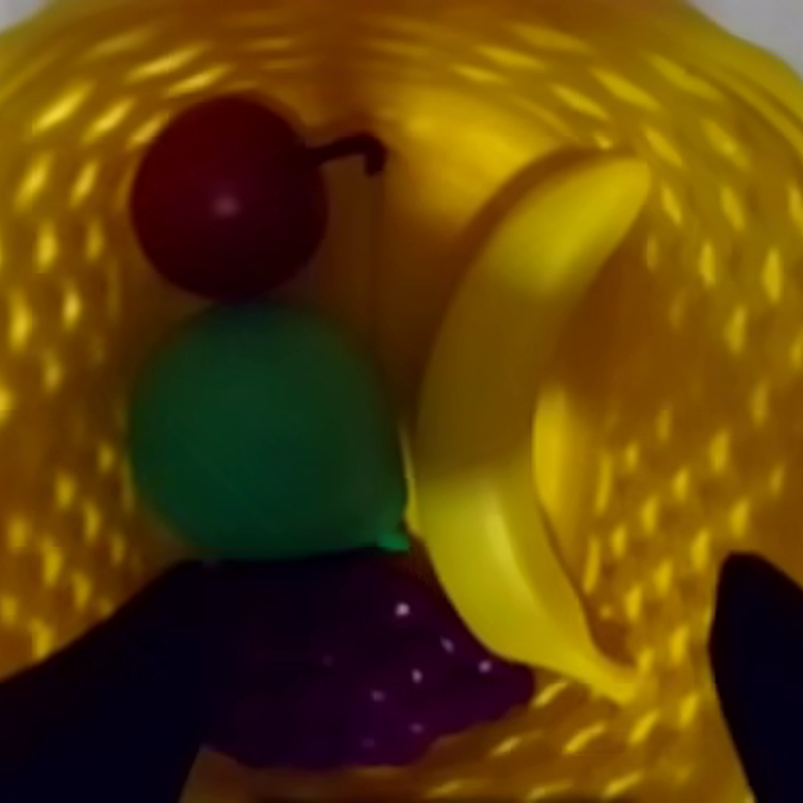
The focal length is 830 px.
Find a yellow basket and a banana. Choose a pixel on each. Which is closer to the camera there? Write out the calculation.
Yellow basket: pixel (765, 321), depth ≈ 18.3 cm
Banana: pixel (507, 428), depth ≈ 21.2 cm
Compare the depths: 18.3 < 21.2
Answer: yellow basket
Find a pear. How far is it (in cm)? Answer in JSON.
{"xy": [263, 428], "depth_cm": 17.5}
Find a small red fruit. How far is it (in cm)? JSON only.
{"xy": [227, 199], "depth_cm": 16.2}
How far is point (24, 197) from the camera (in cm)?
13.3
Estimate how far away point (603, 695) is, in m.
0.235
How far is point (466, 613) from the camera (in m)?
0.225
